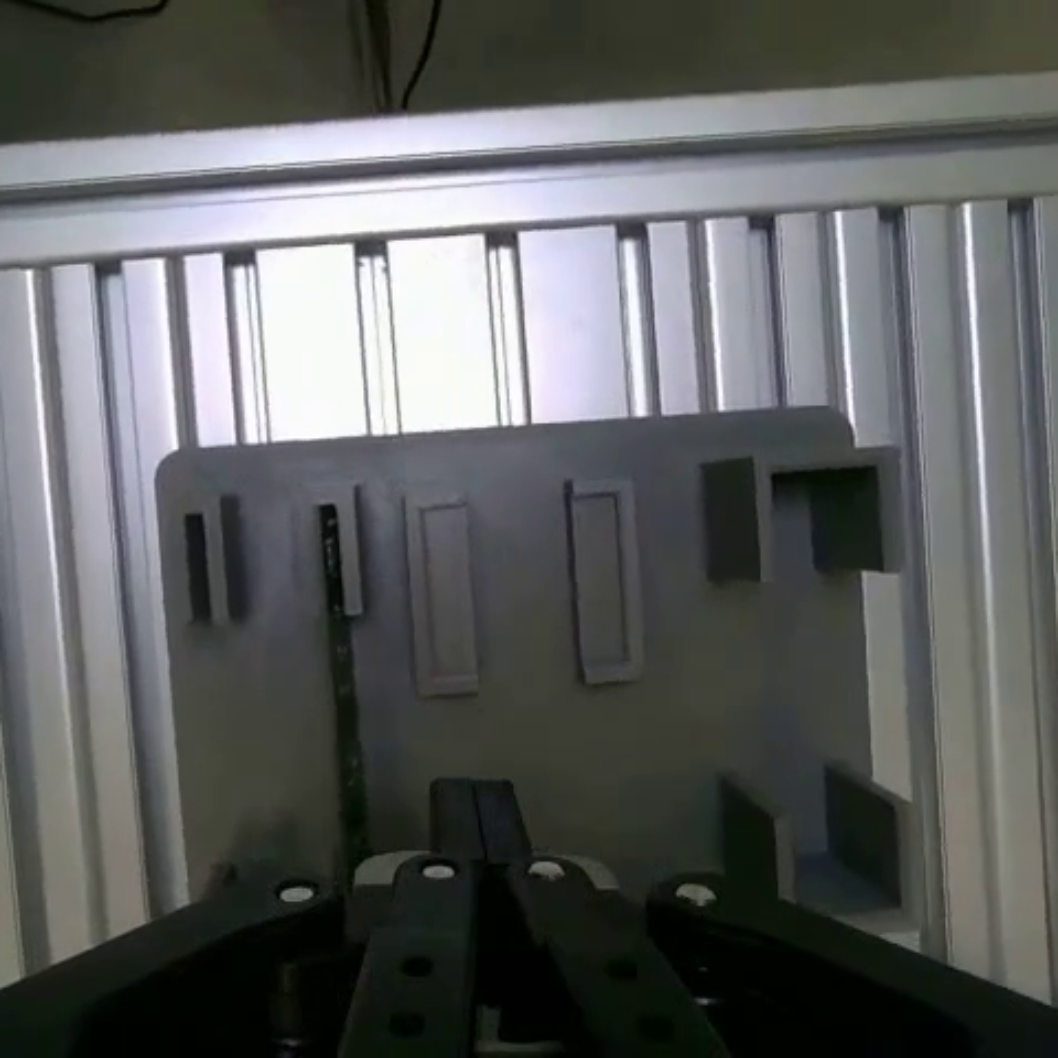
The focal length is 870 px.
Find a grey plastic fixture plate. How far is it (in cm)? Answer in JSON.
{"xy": [600, 622], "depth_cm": 24.9}
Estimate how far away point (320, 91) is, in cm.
109.2
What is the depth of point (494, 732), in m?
0.255
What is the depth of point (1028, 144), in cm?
26.3
